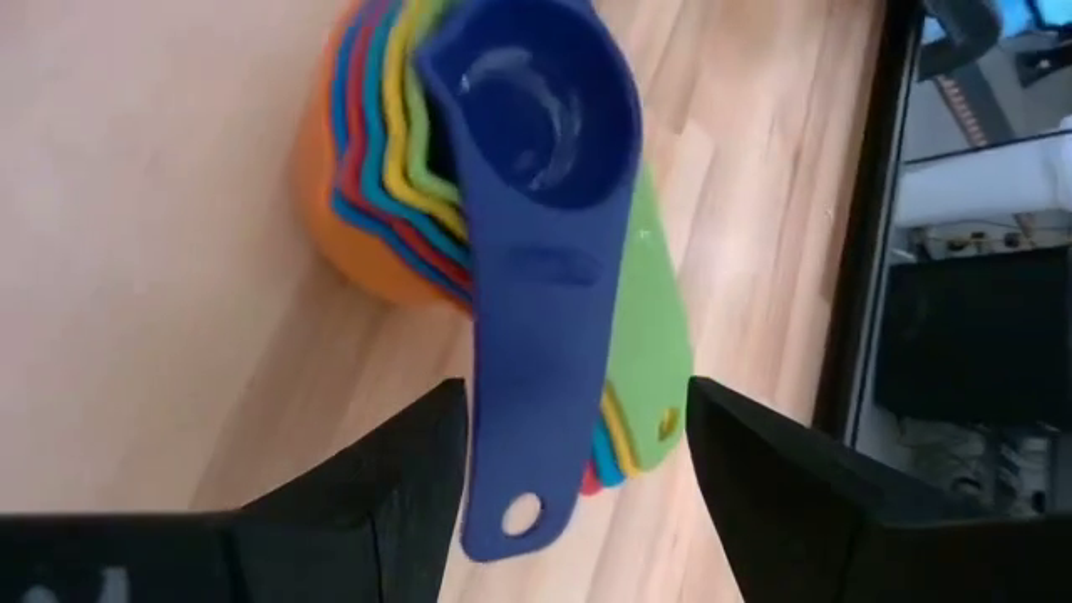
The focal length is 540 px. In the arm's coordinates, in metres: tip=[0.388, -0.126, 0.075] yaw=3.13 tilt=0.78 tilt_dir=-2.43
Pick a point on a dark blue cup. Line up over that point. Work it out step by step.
Dark blue cup: at (535, 101)
Spot straight below the gripper: (544, 395)
Gap right in the image ≈ 0.000 m
Gap up in the image ≈ 0.070 m
Image right, in the arm's axes = (cos(yaw), sin(yaw)) = (cos(3.13), sin(3.13)) = (-1.000, 0.012)
Image up, in the arm's axes = (-sin(yaw), cos(yaw)) = (-0.012, -1.000)
Move = gap right · image right + gap up · image up = 0.000 · (-1.000, 0.012) + 0.070 · (-0.012, -1.000) = (-0.001, -0.070) m
New position = tip + move = (0.388, -0.126) + (-0.001, -0.070) = (0.387, -0.196) m
Length of the move = √((-0.001)² + (-0.070)²) = 0.070 m
Lined up already (within 0.02 m)? 0.070 ≥ 0.02, so no
